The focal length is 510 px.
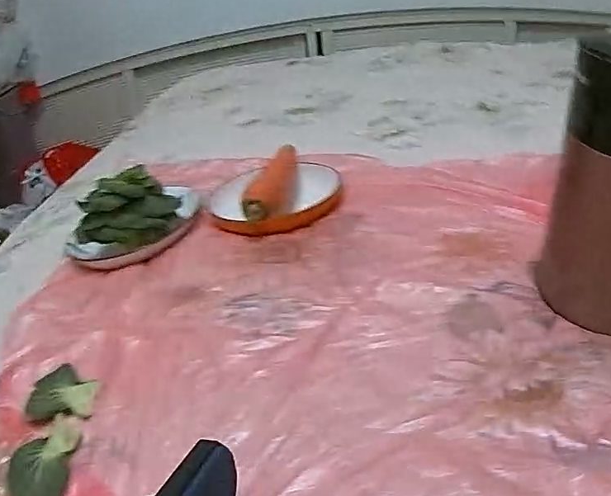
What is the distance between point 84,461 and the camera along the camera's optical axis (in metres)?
0.334

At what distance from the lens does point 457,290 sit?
43.0 centimetres

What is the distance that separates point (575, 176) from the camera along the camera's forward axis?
35.1 centimetres

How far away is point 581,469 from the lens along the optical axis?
9.68 inches

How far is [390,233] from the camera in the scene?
531 mm

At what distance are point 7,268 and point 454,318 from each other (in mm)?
631

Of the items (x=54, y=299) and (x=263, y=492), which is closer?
(x=263, y=492)

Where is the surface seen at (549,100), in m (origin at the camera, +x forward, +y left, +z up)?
(0.909, -0.474, 0.312)

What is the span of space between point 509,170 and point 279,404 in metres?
0.433

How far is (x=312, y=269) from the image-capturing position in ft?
1.627

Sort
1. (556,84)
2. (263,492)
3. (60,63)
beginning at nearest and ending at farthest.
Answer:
(263,492) < (556,84) < (60,63)

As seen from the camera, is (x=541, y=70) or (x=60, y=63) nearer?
(x=541, y=70)

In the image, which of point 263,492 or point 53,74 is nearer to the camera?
point 263,492

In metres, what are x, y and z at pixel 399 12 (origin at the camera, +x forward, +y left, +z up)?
(1.885, -0.329, 0.962)

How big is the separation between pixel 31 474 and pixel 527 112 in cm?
90.6

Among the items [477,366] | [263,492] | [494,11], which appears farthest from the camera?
[494,11]

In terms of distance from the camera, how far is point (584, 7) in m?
1.767

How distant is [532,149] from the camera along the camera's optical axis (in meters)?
0.688

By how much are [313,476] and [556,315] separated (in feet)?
0.819

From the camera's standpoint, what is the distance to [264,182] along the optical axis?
597 millimetres

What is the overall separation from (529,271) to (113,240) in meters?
0.465

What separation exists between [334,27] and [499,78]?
1065mm

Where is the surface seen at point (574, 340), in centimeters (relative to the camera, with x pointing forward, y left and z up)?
(35.7, -21.2, -7.2)
